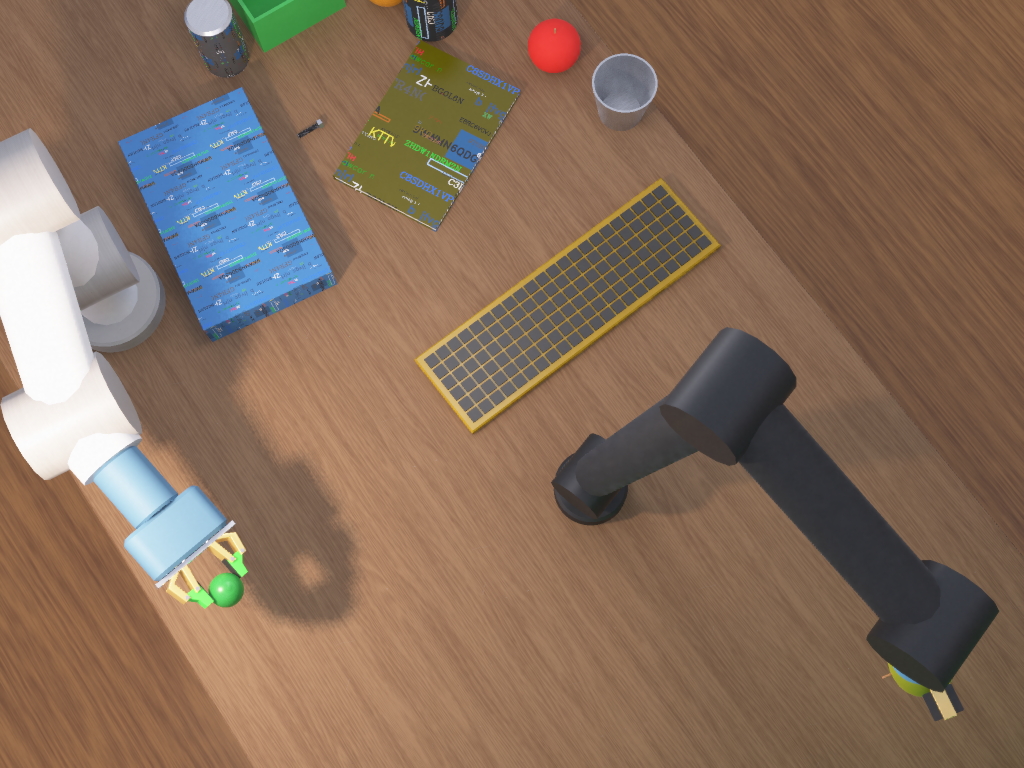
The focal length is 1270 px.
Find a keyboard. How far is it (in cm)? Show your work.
Pixel: (566, 305)
Edge pixels: (443, 397), (690, 211)
Size in pixels = √((690 - 443)² + (397 - 211)²) = 309 px
Actual size ≈ 43.2 cm
Depth = focal length × actual size / size in pixels = 1270 × 43.2 / 309 = 177.6 cm
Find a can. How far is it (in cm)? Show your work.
Pixel: (217, 36)
Edge pixels: (196, 44), (238, 28)
Size in pixels = √((238 - 196)² + (44 - 28)²) = 45 px
Actual size ≈ 6.2 cm
Depth = focal length × actual size / size in pixels = 1270 × 6.2 / 45 = 175.0 cm
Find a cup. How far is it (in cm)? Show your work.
Pixel: (623, 90)
Edge pixels: (602, 121), (639, 57)
Size in pixels = √((639 - 602)² + (121 - 57)²) = 74 px
Actual size ≈ 10.1 cm
Depth = focal length × actual size / size in pixels = 1270 × 10.1 / 74 = 173.3 cm
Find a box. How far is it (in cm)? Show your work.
Pixel: (227, 214)
Edge pixels: (182, 113), (273, 313)
Size in pixels = √((273 - 182)² + (313 - 113)²) = 220 px
Actual size ≈ 31.7 cm
Depth = focal length × actual size / size in pixels = 1270 × 31.7 / 220 = 183.0 cm
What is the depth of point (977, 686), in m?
1.609
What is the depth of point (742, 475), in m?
1.685
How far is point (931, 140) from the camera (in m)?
2.674
